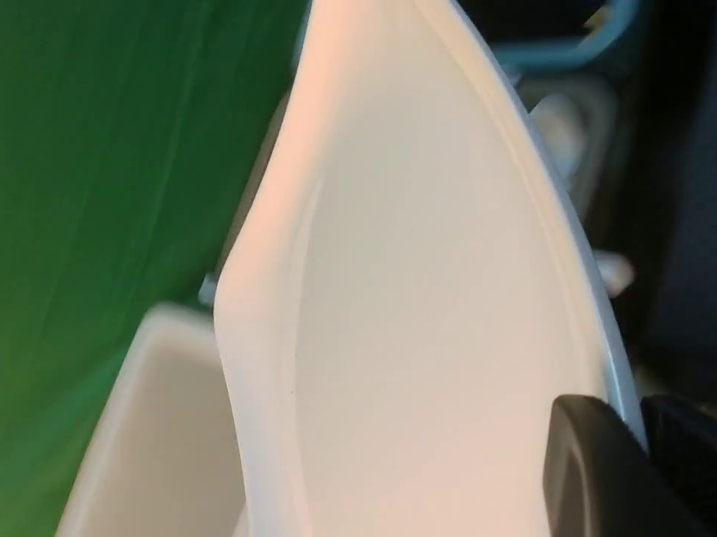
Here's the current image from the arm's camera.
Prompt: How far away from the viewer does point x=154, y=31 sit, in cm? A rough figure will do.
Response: approximately 51 cm

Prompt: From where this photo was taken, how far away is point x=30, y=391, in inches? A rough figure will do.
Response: approximately 19 in

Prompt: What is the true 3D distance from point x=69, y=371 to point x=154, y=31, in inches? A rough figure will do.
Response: approximately 10 in

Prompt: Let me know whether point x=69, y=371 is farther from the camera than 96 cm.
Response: no

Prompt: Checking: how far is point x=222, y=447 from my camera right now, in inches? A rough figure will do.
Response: approximately 22 in

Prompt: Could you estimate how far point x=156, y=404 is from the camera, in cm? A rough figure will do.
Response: approximately 51 cm

